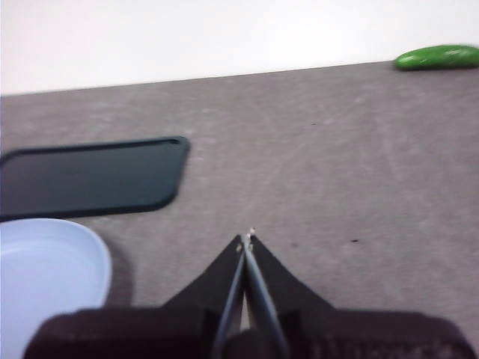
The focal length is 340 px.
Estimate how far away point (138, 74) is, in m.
0.748
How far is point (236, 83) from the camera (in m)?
0.694
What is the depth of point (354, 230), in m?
0.306
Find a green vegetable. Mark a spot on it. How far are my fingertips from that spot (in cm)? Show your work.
Where the fingertips would meet: pixel (248, 259), depth ≈ 12.3 cm
Green vegetable: pixel (438, 57), depth ≈ 63.5 cm
Forward = object depth − fingertip depth = 63.5 − 12.3 = 51.2 cm
Right of the fingertips ≈ 36.0 cm
Down from the fingertips ≈ -25.7 cm
Straight-line distance = √(forward² + right² + down²) = √(51.2² + 36.0² + (-25.7)²) = 67.7 cm
